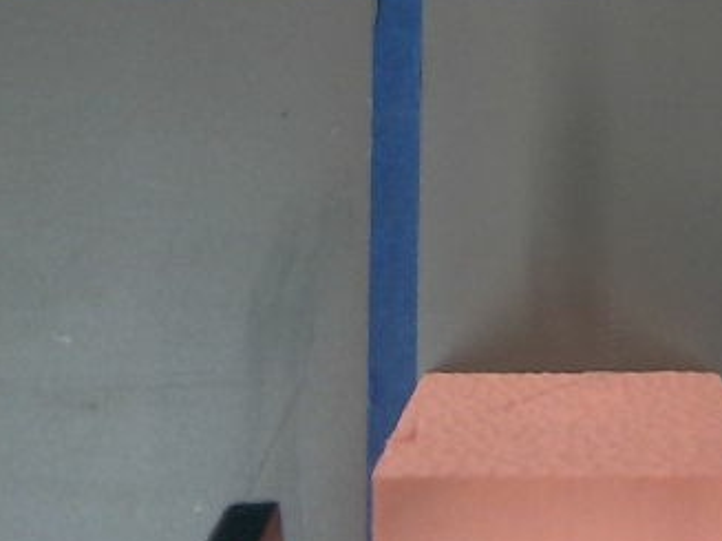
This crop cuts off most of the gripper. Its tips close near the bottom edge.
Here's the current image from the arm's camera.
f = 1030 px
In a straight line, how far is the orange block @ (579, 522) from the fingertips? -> ~0.4 inches.
